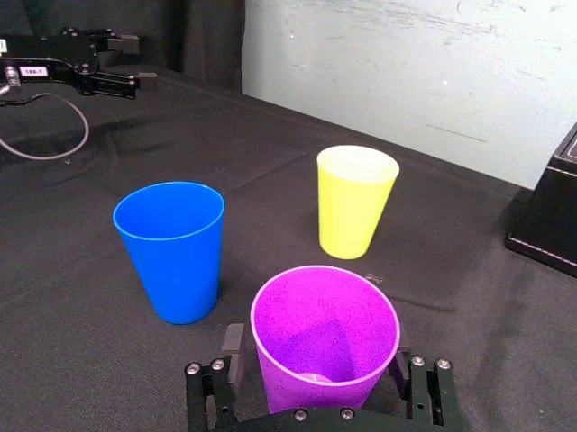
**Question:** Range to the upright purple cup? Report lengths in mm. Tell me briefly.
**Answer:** About 197 mm.

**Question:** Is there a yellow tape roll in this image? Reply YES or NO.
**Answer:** NO

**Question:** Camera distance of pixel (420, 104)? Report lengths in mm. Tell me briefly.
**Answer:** I'd say 729 mm.

